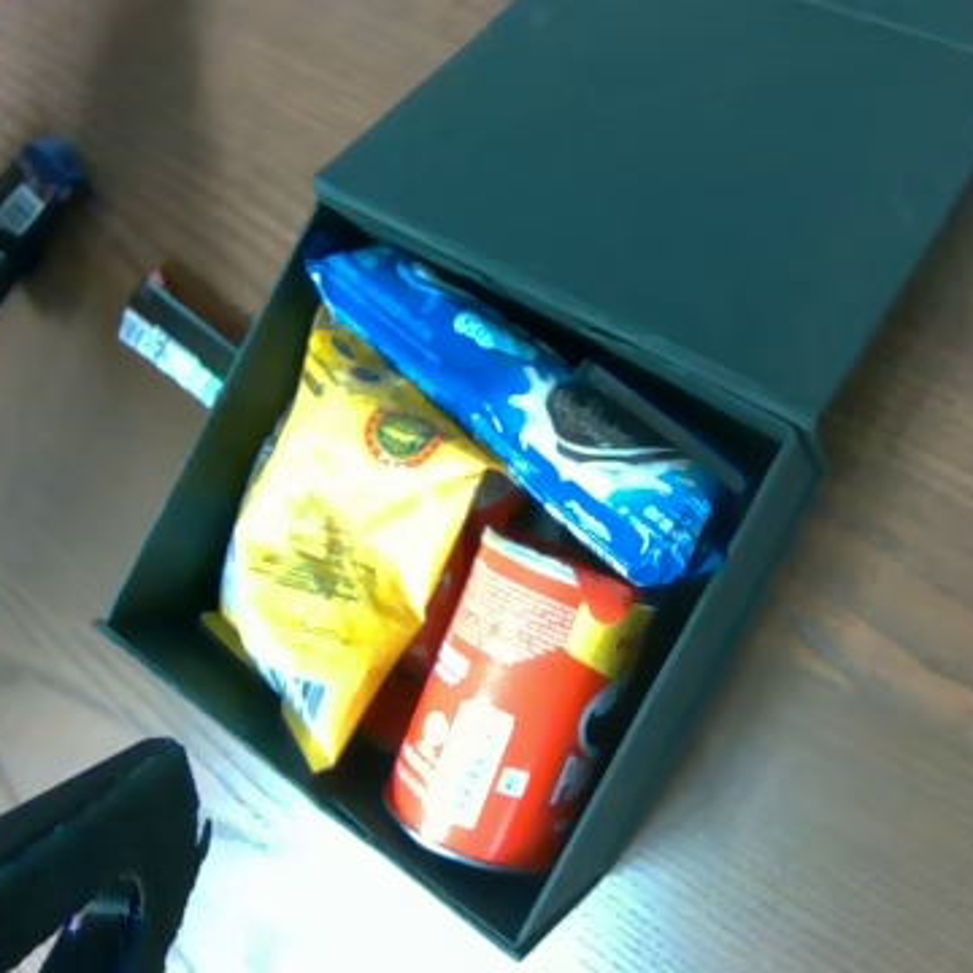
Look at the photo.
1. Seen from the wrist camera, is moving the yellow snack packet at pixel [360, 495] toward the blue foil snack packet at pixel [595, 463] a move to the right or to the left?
right
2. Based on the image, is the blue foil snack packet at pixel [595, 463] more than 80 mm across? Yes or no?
no
